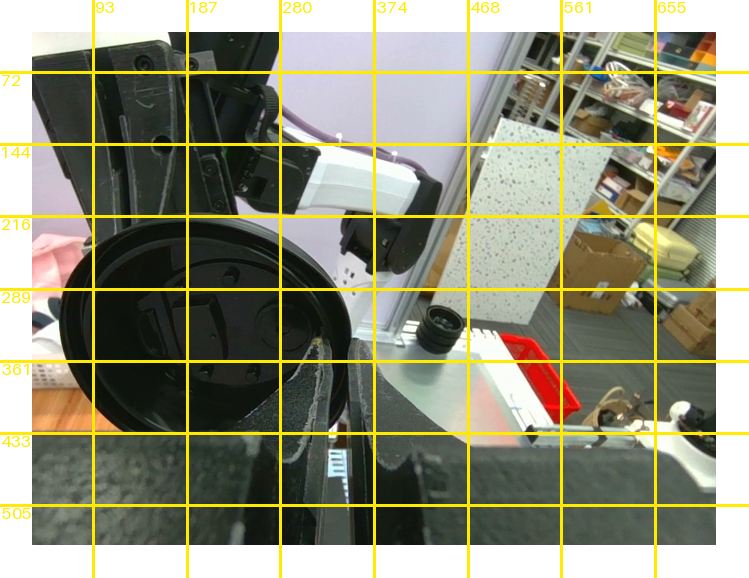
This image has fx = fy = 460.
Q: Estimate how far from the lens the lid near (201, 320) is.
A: 149 mm
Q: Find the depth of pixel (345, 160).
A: 410 mm
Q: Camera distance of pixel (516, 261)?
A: 2750 mm
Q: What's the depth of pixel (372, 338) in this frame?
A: 1012 mm
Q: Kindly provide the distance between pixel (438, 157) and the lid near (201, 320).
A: 749 mm
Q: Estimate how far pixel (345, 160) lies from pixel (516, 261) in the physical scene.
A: 2489 mm
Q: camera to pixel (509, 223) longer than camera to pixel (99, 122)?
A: Yep
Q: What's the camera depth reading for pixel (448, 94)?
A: 778 mm
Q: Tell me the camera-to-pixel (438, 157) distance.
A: 836 mm
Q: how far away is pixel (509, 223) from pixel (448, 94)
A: 1933 mm
